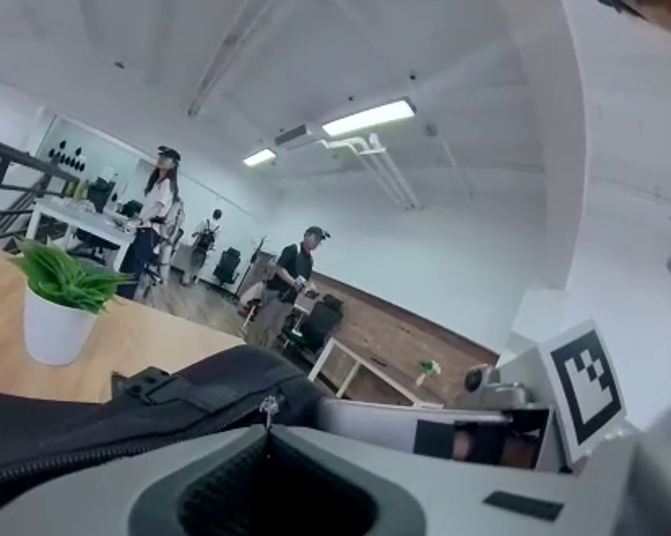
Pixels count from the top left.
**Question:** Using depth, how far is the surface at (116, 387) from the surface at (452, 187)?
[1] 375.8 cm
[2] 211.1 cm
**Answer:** 1

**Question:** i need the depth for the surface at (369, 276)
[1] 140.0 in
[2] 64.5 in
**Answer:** 1

